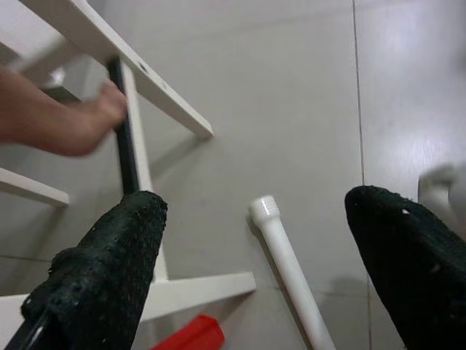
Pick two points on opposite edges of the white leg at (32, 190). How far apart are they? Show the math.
True span ≈ 3.9 cm
Opposite edges: (30, 198), (36, 181)
Span in pixels = √((36 − 30)² + (198 − 181)²) = 18 px
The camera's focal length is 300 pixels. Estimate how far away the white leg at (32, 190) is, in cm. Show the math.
Distance from the camera = focal length × true span / span in pixels = 300 × 3.9 / 18 = 65.0 cm
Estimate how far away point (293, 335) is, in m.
0.50
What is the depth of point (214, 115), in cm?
67.4
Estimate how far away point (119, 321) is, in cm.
6.5
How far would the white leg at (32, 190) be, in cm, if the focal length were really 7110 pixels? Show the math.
Distance from the camera = focal length × true span / span in pixels = 7110 × 3.9 / 18 = 1540.5 cm
